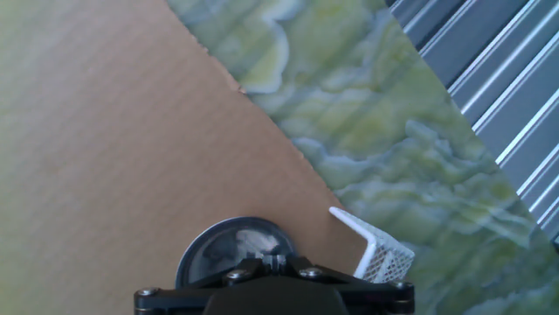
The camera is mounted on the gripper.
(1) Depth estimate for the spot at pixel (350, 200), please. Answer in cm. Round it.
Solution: 28
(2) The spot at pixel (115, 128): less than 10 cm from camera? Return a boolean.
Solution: False
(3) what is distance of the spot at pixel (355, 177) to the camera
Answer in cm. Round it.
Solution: 28
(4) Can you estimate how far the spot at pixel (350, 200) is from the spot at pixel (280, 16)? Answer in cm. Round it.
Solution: 13
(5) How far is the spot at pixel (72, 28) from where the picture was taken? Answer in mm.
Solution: 202
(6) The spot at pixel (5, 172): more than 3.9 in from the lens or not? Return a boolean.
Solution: True
